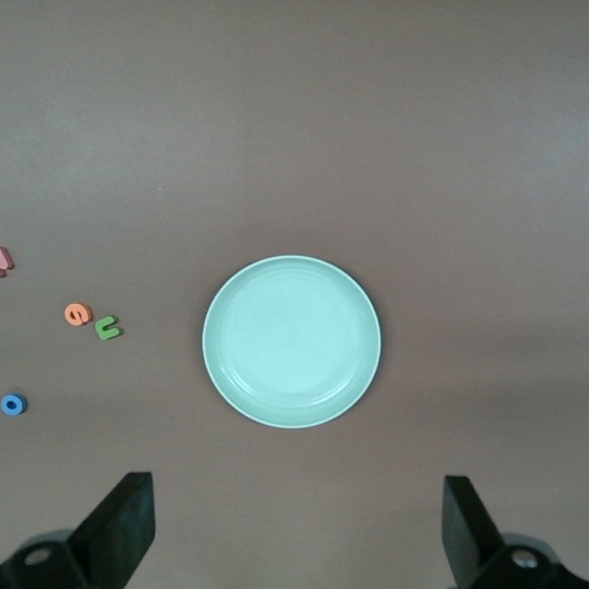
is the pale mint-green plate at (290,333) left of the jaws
Yes.
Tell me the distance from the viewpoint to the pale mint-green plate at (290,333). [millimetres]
566
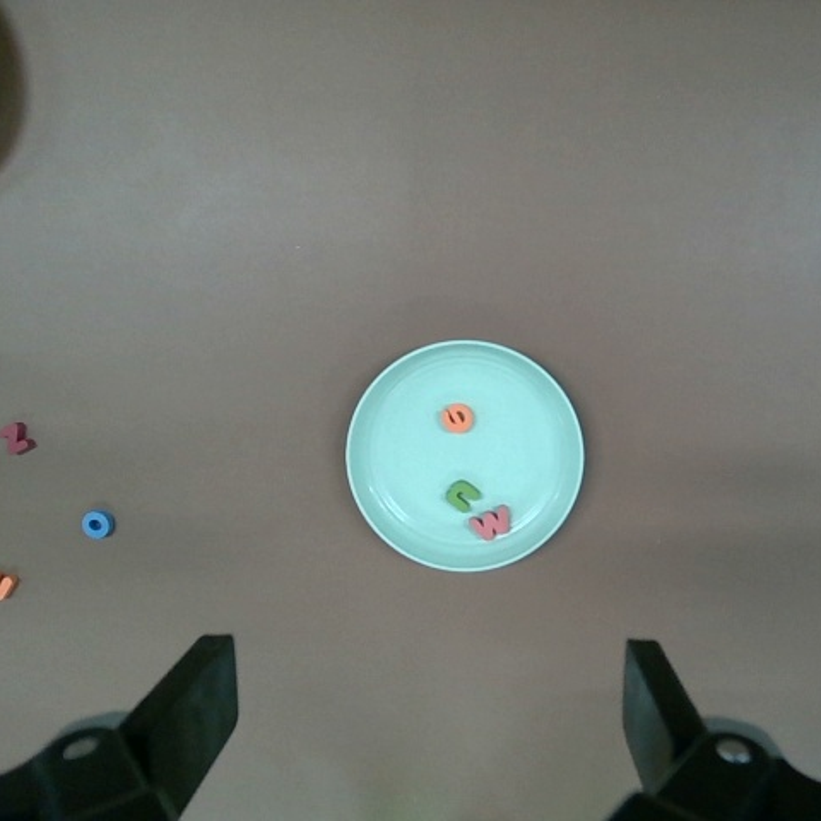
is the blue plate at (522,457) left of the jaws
No.
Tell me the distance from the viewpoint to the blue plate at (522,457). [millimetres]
570
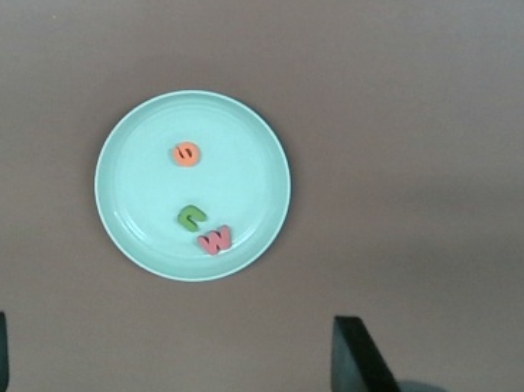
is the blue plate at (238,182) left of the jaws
No.
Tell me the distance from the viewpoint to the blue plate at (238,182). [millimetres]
578
